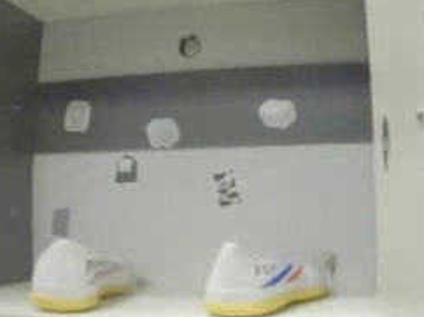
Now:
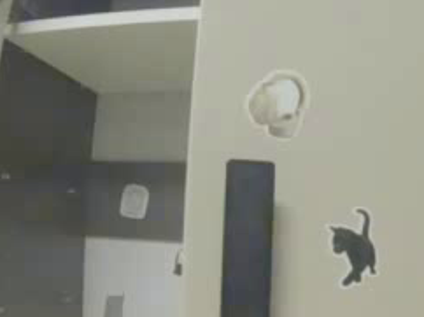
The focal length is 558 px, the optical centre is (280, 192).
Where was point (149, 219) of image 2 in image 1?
[92, 132]
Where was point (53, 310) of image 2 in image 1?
[1, 226]
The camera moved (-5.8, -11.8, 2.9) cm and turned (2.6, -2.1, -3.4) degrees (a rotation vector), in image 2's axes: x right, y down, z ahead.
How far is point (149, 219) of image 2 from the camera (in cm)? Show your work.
In image 1: (92, 132)
Lens distortion: too large to triangulate
Estimated depth ≈ 74.1 cm
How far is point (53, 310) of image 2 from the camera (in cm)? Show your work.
In image 1: (1, 226)
Lens distortion: too large to triangulate
Estimated depth ≈ 65.1 cm
